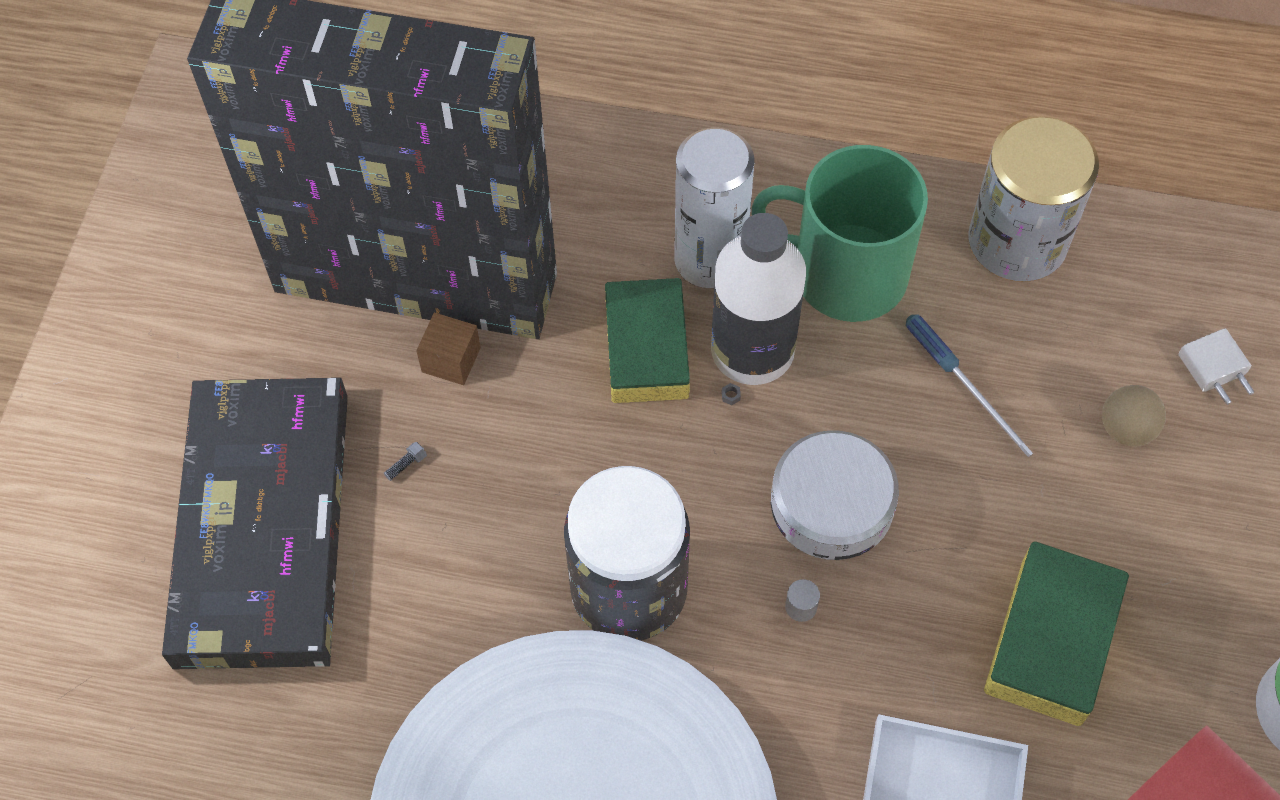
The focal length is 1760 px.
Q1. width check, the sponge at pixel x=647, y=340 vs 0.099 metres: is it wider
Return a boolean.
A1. false

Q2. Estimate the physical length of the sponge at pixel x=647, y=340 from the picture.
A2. 0.1 metres

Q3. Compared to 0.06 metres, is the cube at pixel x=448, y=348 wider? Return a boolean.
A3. false

